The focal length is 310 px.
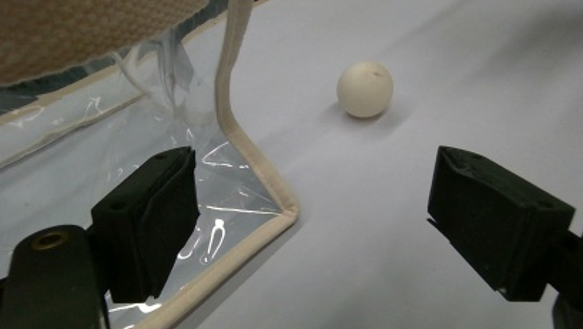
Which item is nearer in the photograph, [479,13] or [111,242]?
[111,242]

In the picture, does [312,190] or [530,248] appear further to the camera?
[312,190]

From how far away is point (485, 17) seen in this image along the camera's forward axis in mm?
331

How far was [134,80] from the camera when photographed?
356mm

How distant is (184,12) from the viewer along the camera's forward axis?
0.071 m

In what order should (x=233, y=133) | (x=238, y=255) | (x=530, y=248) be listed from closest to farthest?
(x=530, y=248), (x=238, y=255), (x=233, y=133)

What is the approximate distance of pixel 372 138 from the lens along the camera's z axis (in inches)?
8.61

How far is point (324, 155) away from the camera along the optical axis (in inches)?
8.42

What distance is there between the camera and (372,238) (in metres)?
0.163

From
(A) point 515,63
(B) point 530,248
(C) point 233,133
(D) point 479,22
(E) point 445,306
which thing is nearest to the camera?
(B) point 530,248

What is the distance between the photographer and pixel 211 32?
43.6 centimetres

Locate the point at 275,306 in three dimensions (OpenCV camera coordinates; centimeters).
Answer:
(-0.7, 6.7, 14.5)

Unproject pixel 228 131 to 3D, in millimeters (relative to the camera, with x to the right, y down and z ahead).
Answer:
(-36, -19, 180)

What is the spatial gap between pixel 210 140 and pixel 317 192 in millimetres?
105

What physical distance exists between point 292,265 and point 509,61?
254 millimetres

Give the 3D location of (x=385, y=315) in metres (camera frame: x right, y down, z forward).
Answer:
(0.041, 0.066, 0.135)

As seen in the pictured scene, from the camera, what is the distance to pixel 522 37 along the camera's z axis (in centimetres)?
28.7

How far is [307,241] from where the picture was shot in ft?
0.551

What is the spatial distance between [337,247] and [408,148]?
0.088m

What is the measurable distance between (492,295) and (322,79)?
216mm

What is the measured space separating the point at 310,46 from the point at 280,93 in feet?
0.317
